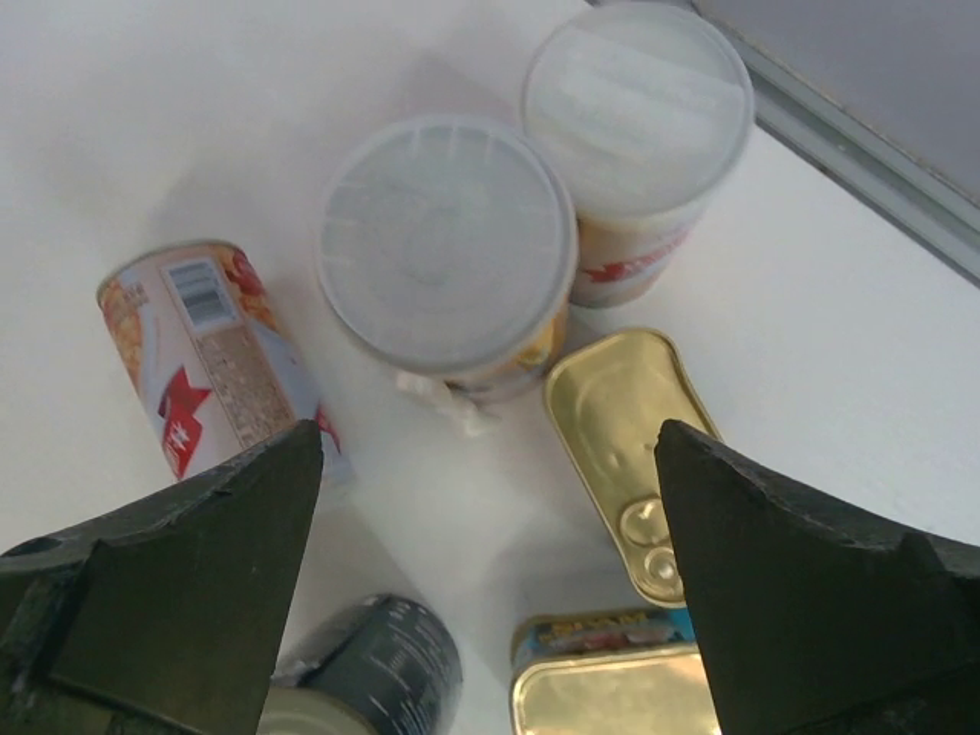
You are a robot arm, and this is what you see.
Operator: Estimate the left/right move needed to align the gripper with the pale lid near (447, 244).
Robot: Left 9 millimetres.
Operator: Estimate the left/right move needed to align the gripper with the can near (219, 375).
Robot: Left 104 millimetres.
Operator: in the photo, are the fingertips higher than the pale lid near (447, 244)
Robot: No.
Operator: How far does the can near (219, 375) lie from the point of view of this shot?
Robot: 230 millimetres.
